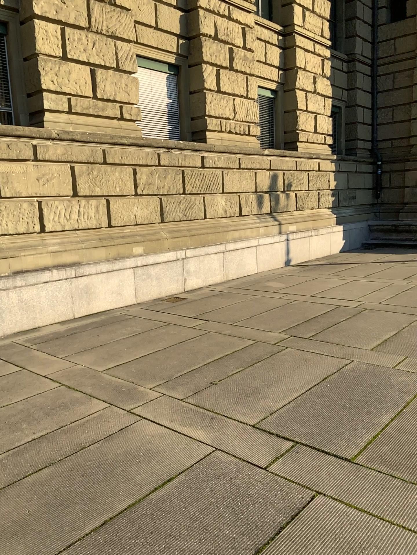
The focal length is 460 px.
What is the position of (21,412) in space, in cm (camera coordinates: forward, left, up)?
(370, 149, -113)

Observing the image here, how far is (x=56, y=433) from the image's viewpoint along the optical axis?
334 cm

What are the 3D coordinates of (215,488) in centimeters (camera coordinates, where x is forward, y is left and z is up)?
(261, -4, -123)

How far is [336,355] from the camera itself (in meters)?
4.67

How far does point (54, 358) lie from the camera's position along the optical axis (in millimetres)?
4938

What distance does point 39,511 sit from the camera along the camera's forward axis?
2.49 meters

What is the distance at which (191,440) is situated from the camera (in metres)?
3.16

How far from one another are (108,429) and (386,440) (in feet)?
6.26

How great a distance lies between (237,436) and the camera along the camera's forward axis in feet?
10.5

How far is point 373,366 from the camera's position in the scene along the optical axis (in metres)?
4.31

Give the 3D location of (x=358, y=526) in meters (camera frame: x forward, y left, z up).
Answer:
(2.18, -0.71, -1.21)

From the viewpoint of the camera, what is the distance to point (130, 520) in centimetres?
238

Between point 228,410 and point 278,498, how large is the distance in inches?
45.2

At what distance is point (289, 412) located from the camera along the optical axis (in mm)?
3508

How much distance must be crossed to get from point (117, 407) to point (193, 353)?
140cm

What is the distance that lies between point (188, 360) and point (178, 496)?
227 centimetres
